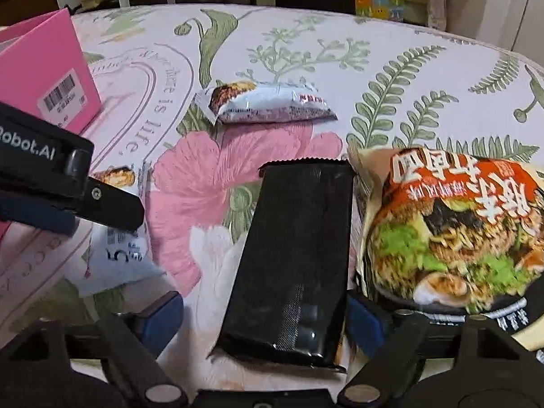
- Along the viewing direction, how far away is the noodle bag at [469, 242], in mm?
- 131 mm
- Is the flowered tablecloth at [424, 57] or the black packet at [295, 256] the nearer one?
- the black packet
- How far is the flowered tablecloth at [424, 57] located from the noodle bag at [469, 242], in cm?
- 28.4 cm
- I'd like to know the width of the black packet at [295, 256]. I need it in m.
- 0.047 m
